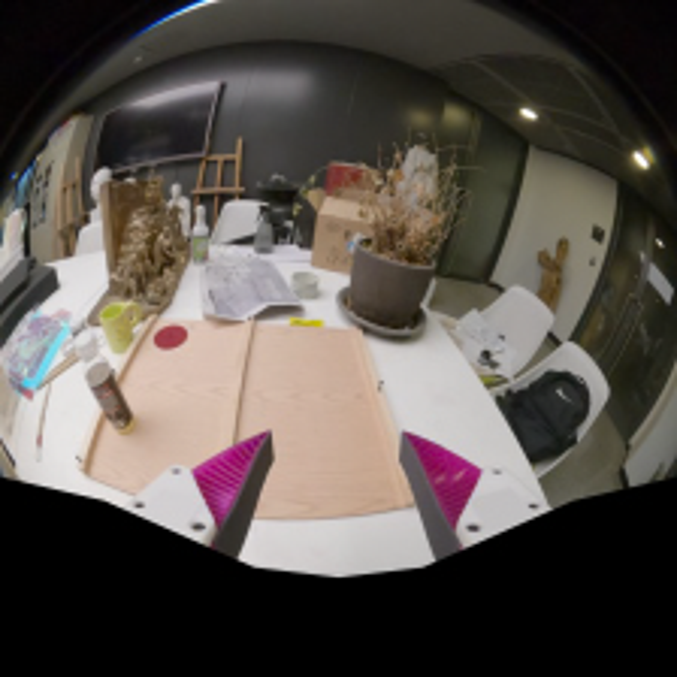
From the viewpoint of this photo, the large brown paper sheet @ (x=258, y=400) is 45.5 cm away.
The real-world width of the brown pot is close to 19.0 cm.
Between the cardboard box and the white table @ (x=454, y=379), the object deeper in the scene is the cardboard box.
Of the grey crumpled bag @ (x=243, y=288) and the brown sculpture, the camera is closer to the brown sculpture.
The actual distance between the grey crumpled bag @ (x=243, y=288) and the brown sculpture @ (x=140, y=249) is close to 34.5 cm.
